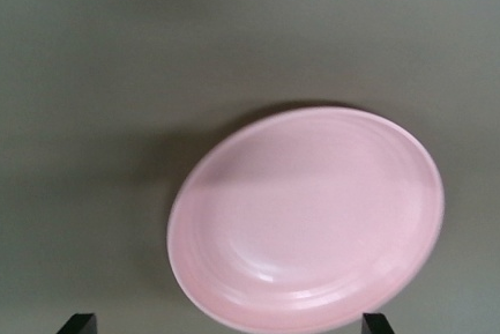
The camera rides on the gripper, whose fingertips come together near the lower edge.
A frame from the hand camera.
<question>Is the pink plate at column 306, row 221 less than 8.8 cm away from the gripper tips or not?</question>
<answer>Nope</answer>
